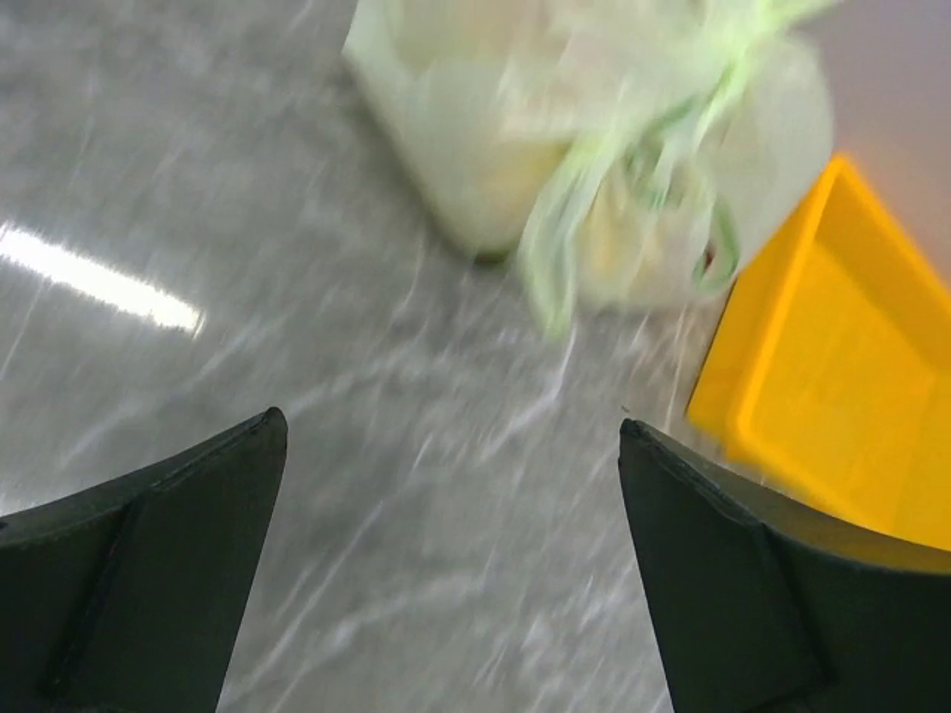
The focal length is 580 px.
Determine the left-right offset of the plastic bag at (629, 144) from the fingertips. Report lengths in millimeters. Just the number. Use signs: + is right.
79

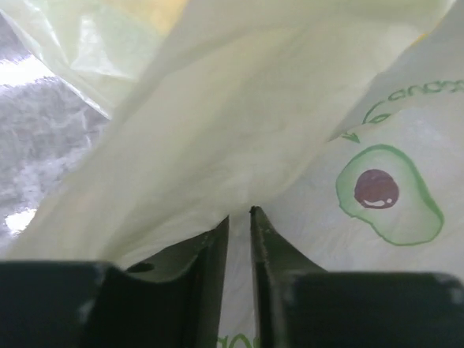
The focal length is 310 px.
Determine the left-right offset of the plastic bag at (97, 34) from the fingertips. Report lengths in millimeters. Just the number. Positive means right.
-69

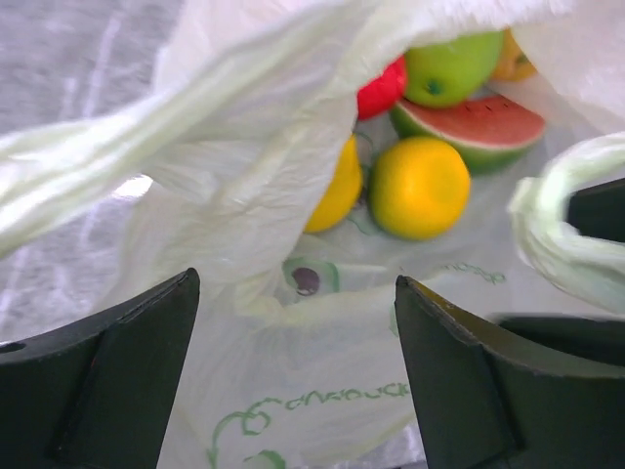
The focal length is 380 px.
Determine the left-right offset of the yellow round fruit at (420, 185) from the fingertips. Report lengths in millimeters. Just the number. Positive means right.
77

